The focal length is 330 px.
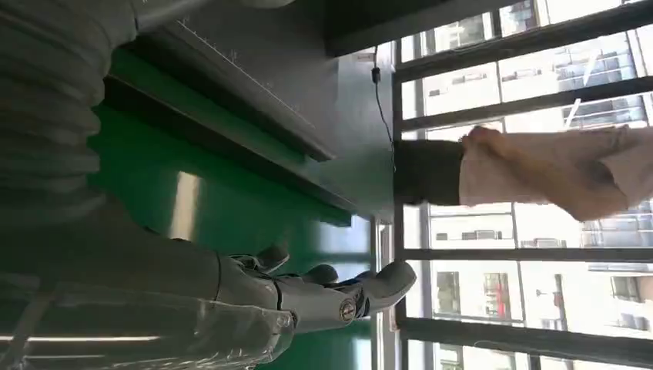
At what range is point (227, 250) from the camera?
363 millimetres
